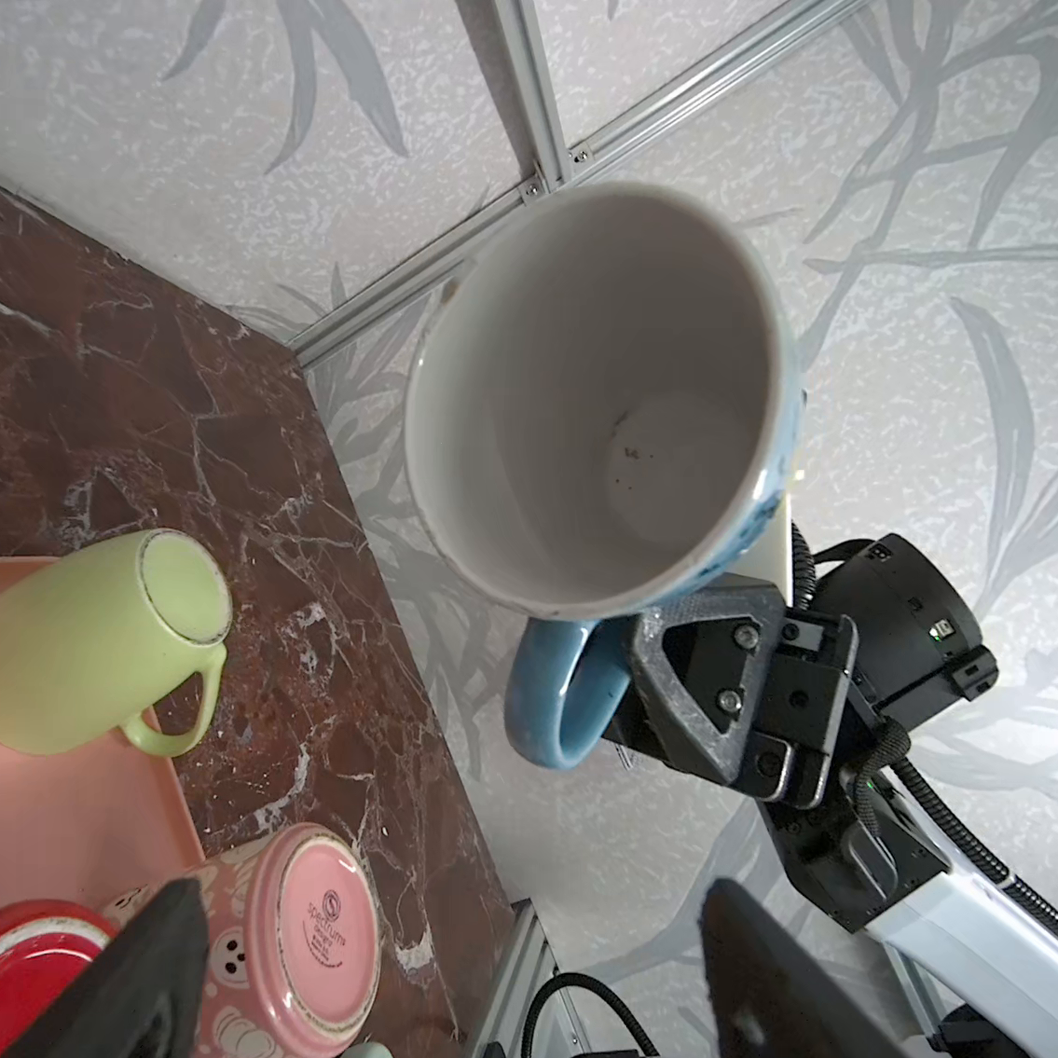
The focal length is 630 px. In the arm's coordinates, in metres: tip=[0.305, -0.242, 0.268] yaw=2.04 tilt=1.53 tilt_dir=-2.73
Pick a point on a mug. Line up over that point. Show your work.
Mug: pixel (87, 642)
Spot straight below the gripper: left of the picture
Error right in the picture ≈ -0.014 m, ignoring height (the point only appears right of the landing spot because of the viewpoint)
Error up in the picture ≈ 0.165 m
Picture right, in the arm's axes = (cos(yaw), sin(yaw)) = (cos(2.04), sin(2.04)) = (-0.452, 0.892)
Picture up, in the arm's axes = (-sin(yaw), cos(yaw)) = (-0.892, -0.452)
Move = error right × picture right + error up × picture up = -0.014 × (-0.452, 0.892) + 0.165 × (-0.892, -0.452) = (-0.141, -0.087) m
Target = tip + move = (0.305, -0.242) + (-0.141, -0.087) = (0.164, -0.329) m
Length of the move = √((-0.141)² + (-0.087)²) = 0.166 m
Lined up already (within 0.02 m)? 0.166 ≥ 0.02, so no
